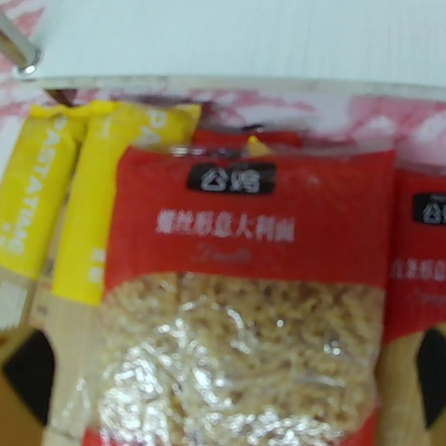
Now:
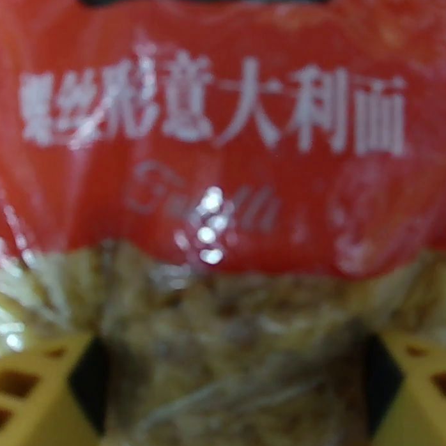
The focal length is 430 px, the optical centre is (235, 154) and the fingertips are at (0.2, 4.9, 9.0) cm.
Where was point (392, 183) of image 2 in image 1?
[288, 251]
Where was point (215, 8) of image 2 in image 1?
[234, 195]
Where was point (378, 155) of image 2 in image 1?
[283, 241]
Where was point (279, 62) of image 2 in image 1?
[252, 213]
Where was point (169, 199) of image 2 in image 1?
[214, 254]
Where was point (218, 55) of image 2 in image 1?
[234, 211]
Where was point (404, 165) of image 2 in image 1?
[293, 246]
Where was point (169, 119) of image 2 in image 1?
[216, 230]
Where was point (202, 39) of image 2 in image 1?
[229, 205]
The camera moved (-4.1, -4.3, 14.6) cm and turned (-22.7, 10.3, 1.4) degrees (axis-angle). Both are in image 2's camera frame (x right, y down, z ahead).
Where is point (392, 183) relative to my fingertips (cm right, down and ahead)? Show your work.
In image 1: (288, 251)
Lens distortion: small
Corrected for the turn = (288, 251) rotated by (22.7, -10.3, -1.4) degrees = (209, 77)
Parallax in x = 209 - 392 = -183 px
Pixels from centre = 209 - 235 = -26 px
Depth = (focal length × move right - pixels from centre × move ahead) / parallax = (430 × (-4.1) - (-26) × 14.6) / (-183) = (-1763 - (-379.6)) / (-183) = -1383.4 / (-183) = 7.6 cm
Right of the camera = (x - centre x) × depth / focal length = (392 - 235) × 7.6 / 430 = 2.8 cm
Down from the camera = (y - centre y) × depth / focal length = (183 - 154) × 7.6 / 430 = 0.5 cm
Offset = (right, down, depth) - fingertips = (2.8, 0.5, 7.6) - (0.2, 4.9, 9.0) = (2.6, -4.4, -1.4) cm
Between the fingers? no
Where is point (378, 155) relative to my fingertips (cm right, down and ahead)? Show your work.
In image 1: (283, 241)
Lens distortion: small
Corrected for the turn = (283, 241) rotated by (22.7, -10.3, -1.4) degrees = (204, 68)
Parallax in x = 204 - 378 = -174 px
Pixels from centre = 204 - 235 = -31 px
Depth = (focal length × move right - pixels from centre × move ahead) / parallax = (430 × (-4.1) - (-31) × 14.6) / (-174) = (-1763 - (-452.6)) / (-174) = -1310.4 / (-174) = 7.5 cm
Right of the camera = (x - centre x) × depth / focal length = (378 - 235) × 7.5 / 430 = 2.5 cm
Down from the camera = (y - centre y) × depth / focal length = (155 - 154) × 7.5 / 430 = 0.0 cm
Offset = (right, down, depth) - fingertips = (2.5, 0.0, 7.5) - (0.2, 4.9, 9.0) = (2.3, -4.9, -1.5) cm
Between the fingers? no
